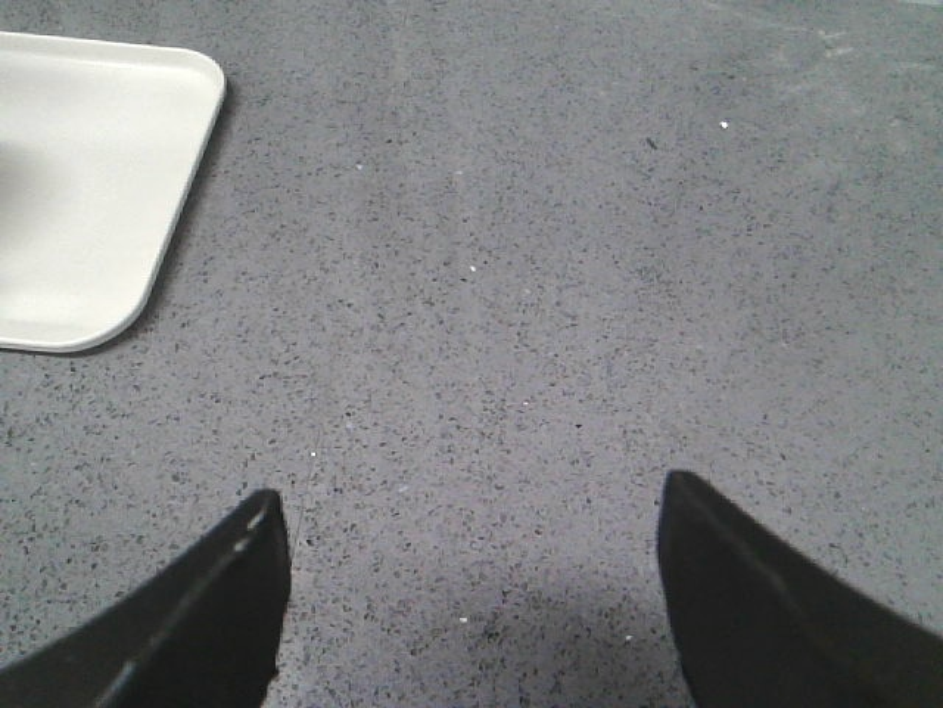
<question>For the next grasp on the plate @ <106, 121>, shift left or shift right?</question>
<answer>left</answer>
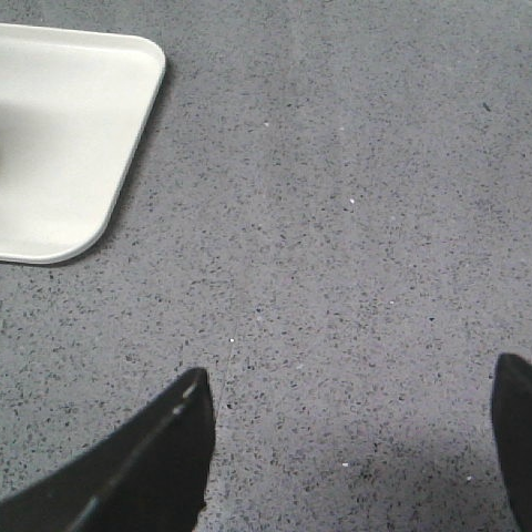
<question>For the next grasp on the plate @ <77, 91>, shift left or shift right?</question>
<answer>left</answer>
